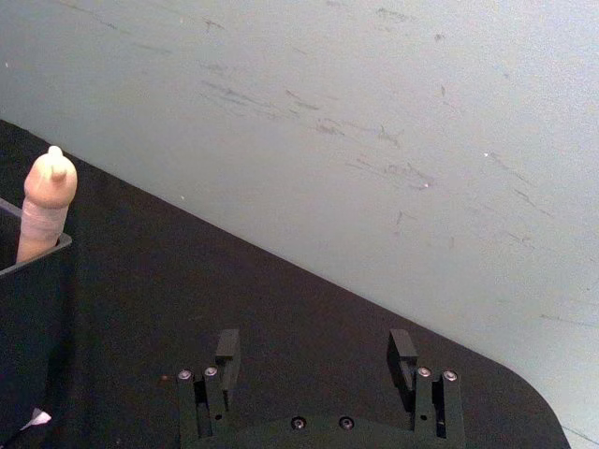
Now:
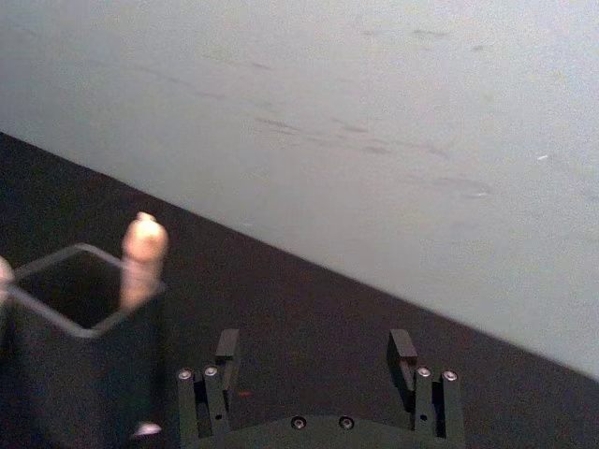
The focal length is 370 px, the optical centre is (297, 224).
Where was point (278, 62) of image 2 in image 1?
[232, 21]
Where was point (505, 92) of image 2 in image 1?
[459, 85]
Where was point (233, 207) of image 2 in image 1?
[168, 177]
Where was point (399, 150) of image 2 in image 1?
[350, 132]
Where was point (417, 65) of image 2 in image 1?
[378, 46]
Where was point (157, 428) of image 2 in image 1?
[54, 418]
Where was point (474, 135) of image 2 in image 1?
[426, 124]
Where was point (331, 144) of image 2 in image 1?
[282, 118]
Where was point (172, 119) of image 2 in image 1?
[104, 70]
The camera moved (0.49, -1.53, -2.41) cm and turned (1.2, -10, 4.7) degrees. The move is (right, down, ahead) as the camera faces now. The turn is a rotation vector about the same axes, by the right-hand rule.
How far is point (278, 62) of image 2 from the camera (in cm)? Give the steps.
Same point in image 1: (232, 21)
Lens distortion: small
Without the rotation = (232, 21) rotated by (-1.2, 10, -4.7) degrees = (282, 38)
Disparity in y = 38 - 62 = -24 px
Pixels from centre = 38 - 224 = -186 px
Depth = (focal length * move down - pixels from centre * move ahead) / disparity = (370 * (-1.53) - (-186) * (-2.41)) / (-24) = (-566.1 - 448.26) / (-24) = -1014.36 / (-24) = 42.3 cm
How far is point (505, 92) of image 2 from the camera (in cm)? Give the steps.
Same point in image 1: (459, 85)
Lens distortion: small
Without the rotation = (459, 85) rotated by (-1.2, 10, -4.7) degrees = (528, 64)
Disparity in y = 64 - 92 = -28 px
Pixels from centre = 64 - 224 = -160 px
Depth = (focal length * move down - pixels from centre * move ahead) / disparity = (370 * (-1.53) - (-160) * (-2.41)) / (-28) = (-566.1 - 385.6) / (-28) = -951.7 / (-28) = 34.0 cm
